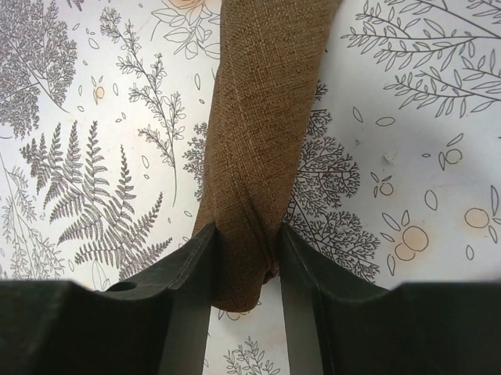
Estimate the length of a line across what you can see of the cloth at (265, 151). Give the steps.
True size ≈ 4.2 cm
Edge pixels: (207, 137), (298, 159)
Size in pixels = √((298 - 207)² + (159 - 137)²) = 94 px
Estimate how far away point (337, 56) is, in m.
0.14
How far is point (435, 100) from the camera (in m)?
0.12
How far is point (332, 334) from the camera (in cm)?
5.6
